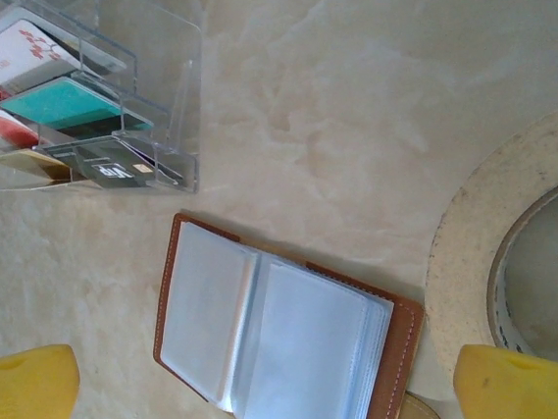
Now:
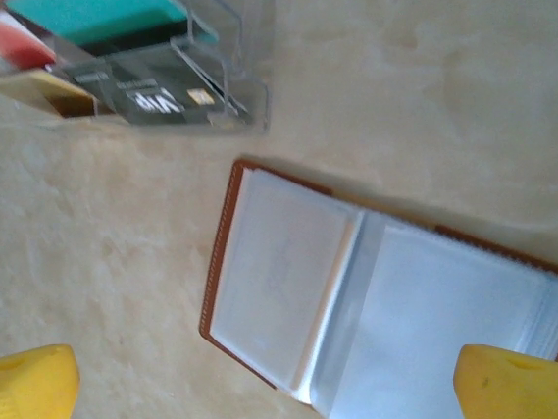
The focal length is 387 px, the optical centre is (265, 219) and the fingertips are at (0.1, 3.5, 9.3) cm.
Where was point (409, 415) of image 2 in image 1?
[297, 415]
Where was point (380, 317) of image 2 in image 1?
[272, 337]
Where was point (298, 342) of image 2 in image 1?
[220, 361]
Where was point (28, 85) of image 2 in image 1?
[21, 159]
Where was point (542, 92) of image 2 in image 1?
[366, 163]
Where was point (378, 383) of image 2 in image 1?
[274, 390]
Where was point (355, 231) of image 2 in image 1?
[252, 268]
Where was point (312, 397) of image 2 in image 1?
[233, 407]
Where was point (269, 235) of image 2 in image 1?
[197, 274]
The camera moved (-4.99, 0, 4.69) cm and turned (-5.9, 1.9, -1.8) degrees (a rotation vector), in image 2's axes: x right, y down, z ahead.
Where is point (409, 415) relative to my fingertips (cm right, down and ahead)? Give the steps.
Match in image 1: (297, 415)
Lens distortion: small
With the camera's turn undone = (297, 415) rotated by (5.9, -1.9, 1.8) degrees = (278, 368)
Disparity in x = 278 − 409 = -131 px
Pixels from centre = 278 − 265 = 13 px
Depth = (focal length × move right − pixels from centre × move ahead) ÷ disparity = (387 × (-4.99) − 13 × 4.69) ÷ (-131) = (-1931.13 − 60.97) ÷ (-131) = -1992.1 ÷ (-131) = 15.2 cm
Right of the camera = (x − centre x) × depth ÷ focal length = (409 − 265) × 15.2 ÷ 387 = 5.7 cm
Down from the camera = (y − centre y) × depth ÷ focal length = (415 − 219) × 15.2 ÷ 387 = 7.7 cm
Offset = (right, down, depth) − fingertips = (5.7, 7.7, 15.2) − (0.1, 3.5, 9.3) = (5.6, 4.2, 5.9) cm
Between the fingers? no
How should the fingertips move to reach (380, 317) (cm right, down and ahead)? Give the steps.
Match in image 1: (272, 337)
Lens distortion: small
With the camera's turn undone = (272, 337) rotated by (5.9, -1.9, 1.8) degrees = (256, 295)
Disparity in x = 256 − 380 = -124 px
Pixels from centre = 256 − 265 = -9 px
Depth = (focal length × move right − pixels from centre × move ahead) ÷ disparity = (387 × (-4.99) − (-9) × 4.69) ÷ (-124) = (-1931.13 − (-42.21)) ÷ (-124) = -1888.92 ÷ (-124) = 15.2 cm
Right of the camera = (x − centre x) × depth ÷ focal length = (380 − 265) × 15.2 ÷ 387 = 4.5 cm
Down from the camera = (y − centre y) × depth ÷ focal length = (317 − 219) × 15.2 ÷ 387 = 3.8 cm
Offset = (right, down, depth) − fingertips = (4.5, 3.8, 15.2) − (0.1, 3.5, 9.3) = (4.4, 0.3, 5.9) cm
Between the fingers? no
